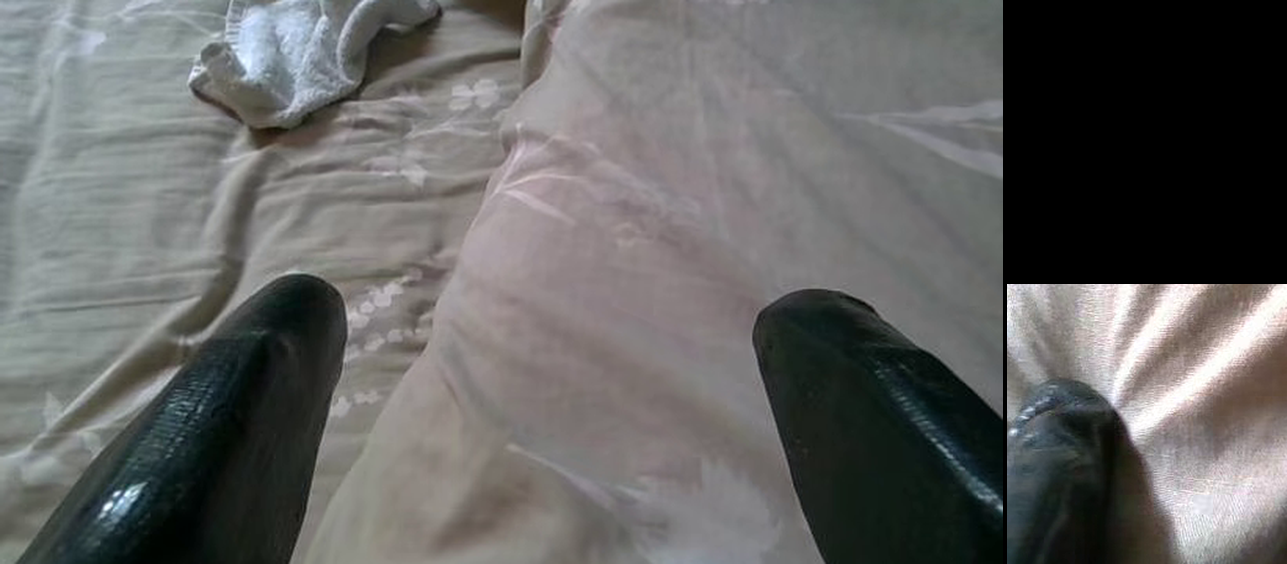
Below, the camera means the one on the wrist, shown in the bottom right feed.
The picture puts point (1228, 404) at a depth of 0.077 metres.
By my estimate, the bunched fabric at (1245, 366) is 0.074 metres from the camera.
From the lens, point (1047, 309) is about 0.094 metres away.
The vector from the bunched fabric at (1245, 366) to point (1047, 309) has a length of 0.041 metres.
